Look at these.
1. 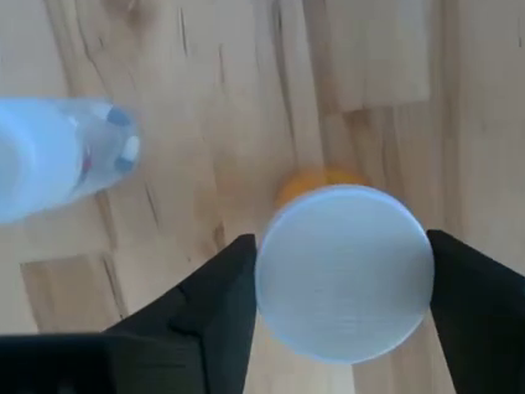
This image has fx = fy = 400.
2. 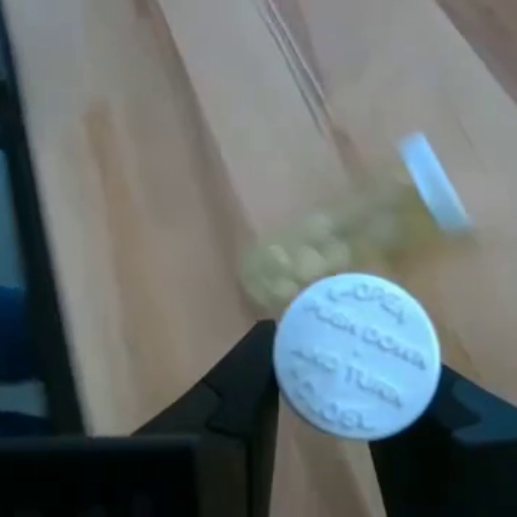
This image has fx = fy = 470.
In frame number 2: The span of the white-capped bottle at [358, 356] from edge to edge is 24 millimeters.
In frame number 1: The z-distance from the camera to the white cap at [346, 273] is 91 millimeters.
